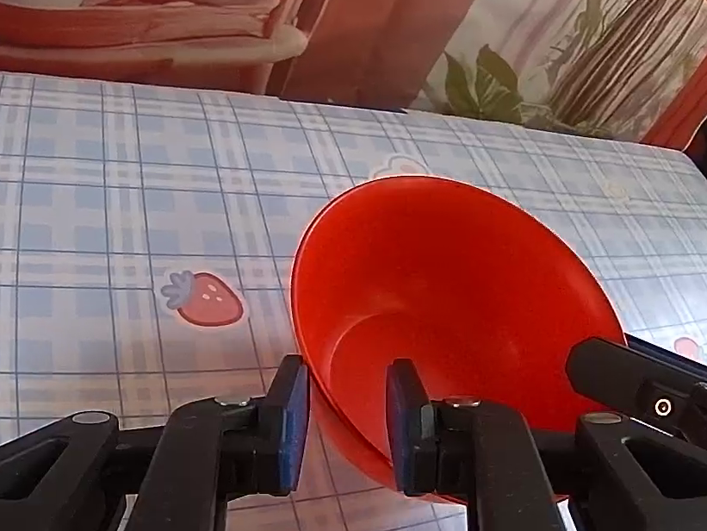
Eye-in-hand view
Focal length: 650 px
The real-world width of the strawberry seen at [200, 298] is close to 29 mm.
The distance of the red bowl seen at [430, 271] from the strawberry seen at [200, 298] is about 89 mm.
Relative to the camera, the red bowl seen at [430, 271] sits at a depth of 210 mm.
